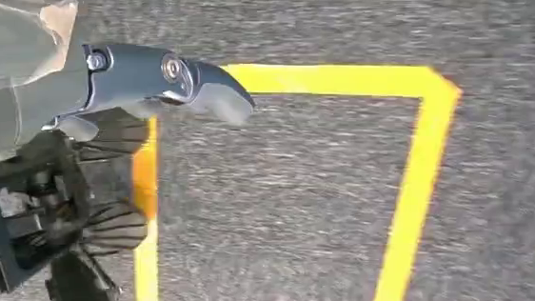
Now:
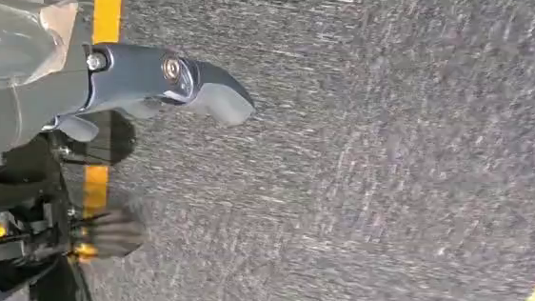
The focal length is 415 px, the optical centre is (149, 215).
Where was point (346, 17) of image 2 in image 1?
out of view
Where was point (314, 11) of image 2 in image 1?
out of view
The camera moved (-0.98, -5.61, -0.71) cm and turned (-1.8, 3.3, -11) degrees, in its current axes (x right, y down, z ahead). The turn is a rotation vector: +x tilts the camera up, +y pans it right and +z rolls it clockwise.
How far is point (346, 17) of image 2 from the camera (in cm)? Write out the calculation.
In image 1: out of view, so can't triangulate
Depth ≈ 66.6 cm
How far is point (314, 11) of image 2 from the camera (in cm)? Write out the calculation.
In image 1: out of view, so can't triangulate
Depth ≈ 67.3 cm
